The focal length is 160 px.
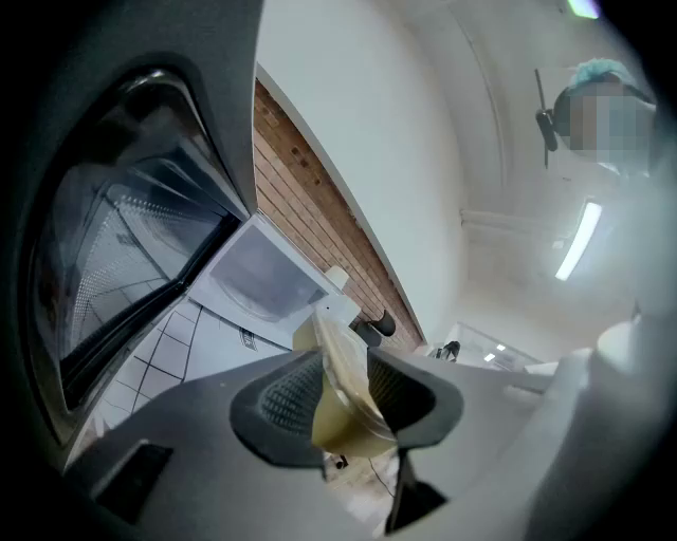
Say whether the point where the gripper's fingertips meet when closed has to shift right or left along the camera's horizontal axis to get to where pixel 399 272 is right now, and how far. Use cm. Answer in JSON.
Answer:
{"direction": "right", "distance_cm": 45.5}

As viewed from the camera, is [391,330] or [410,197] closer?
[410,197]

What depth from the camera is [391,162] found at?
838mm

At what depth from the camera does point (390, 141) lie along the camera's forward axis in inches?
30.85

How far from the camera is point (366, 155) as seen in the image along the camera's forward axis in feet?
2.404

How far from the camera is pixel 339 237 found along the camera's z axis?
963 mm

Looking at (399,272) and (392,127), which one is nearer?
(392,127)

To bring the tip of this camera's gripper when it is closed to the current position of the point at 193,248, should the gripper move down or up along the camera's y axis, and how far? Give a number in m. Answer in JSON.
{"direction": "up", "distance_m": 0.085}

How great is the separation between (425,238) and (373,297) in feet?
2.307

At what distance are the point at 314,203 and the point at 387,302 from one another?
3.668 feet

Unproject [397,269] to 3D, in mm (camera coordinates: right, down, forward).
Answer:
(436, 0, 1186)

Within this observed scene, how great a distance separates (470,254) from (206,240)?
11.042 ft

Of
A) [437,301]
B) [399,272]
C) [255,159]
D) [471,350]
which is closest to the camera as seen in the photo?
[255,159]

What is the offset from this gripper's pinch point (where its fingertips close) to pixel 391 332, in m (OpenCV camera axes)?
(0.441, 0.493, 1.197)

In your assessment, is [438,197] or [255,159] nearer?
[255,159]

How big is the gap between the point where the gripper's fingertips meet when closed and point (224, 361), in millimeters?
276

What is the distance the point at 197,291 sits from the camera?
0.865 feet

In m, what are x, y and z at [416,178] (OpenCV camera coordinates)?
(0.554, -0.675, 1.010)

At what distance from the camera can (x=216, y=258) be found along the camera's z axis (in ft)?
0.876

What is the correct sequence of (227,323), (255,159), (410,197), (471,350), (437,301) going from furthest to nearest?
(471,350) > (437,301) > (410,197) > (255,159) > (227,323)

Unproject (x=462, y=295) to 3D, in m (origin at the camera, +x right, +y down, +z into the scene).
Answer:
(2.479, 0.516, 2.759)

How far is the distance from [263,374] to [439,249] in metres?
1.875

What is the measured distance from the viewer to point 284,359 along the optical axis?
85 millimetres

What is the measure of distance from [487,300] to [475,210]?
1829 millimetres

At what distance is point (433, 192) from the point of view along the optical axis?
1.196 m

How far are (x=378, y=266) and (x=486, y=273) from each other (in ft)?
8.694

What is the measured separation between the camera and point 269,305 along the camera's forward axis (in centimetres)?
45.8
